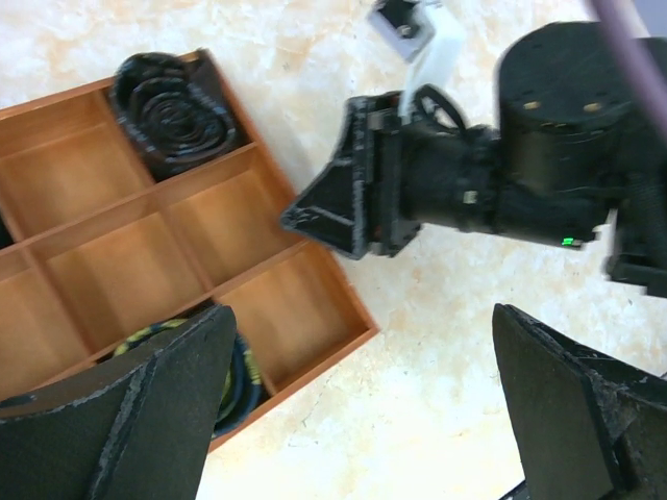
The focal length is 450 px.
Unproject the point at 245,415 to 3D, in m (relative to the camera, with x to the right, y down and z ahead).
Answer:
(-0.055, 0.105, 0.289)

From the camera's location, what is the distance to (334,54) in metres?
0.452

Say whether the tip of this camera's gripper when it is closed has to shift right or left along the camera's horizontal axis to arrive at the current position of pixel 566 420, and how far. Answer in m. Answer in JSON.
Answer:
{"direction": "right", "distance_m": 0.039}

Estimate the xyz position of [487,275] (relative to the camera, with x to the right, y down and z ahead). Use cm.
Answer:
(15.2, 2.5, 43.6)

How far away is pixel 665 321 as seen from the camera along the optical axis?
0.487 meters

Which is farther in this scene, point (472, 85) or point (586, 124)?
point (472, 85)

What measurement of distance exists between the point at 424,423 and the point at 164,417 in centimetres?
32.5

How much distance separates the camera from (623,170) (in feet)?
0.626

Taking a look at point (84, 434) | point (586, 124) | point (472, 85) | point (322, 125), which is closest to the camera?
point (84, 434)

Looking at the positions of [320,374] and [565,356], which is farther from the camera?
[320,374]

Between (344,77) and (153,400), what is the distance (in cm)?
41.0

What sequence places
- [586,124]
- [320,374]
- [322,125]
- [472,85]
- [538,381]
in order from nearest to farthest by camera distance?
[538,381] < [586,124] < [320,374] < [322,125] < [472,85]

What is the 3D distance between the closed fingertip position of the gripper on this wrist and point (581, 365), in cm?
7.4

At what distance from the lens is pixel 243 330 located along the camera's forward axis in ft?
1.171

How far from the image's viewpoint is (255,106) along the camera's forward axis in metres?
0.412

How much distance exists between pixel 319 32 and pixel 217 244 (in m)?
0.243

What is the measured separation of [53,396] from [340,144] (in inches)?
8.76

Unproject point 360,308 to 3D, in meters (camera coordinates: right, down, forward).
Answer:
(0.021, 0.046, 0.355)

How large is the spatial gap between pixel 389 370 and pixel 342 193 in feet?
0.568

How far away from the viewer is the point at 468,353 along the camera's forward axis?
40.9 cm

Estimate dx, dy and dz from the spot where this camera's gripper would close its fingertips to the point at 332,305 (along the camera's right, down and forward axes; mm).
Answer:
(-10, 28, 233)

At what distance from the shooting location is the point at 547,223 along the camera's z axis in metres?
0.232

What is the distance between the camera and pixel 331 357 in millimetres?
338

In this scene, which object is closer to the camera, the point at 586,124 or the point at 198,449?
the point at 198,449

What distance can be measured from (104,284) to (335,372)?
0.187 meters

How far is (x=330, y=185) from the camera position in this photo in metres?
0.295

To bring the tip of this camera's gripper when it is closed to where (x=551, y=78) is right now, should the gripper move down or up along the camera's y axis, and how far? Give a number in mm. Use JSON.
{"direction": "up", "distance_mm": 88}
